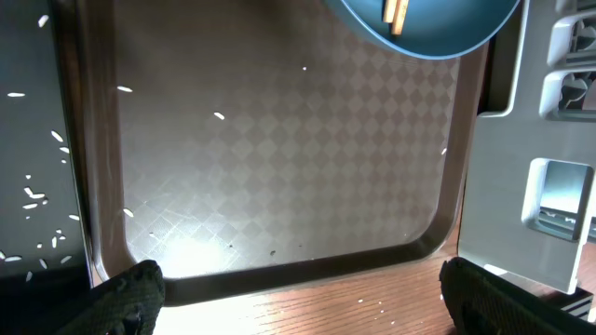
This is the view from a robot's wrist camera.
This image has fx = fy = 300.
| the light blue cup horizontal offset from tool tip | 12 cm right |
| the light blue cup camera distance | 23 cm |
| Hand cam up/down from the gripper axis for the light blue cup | up |
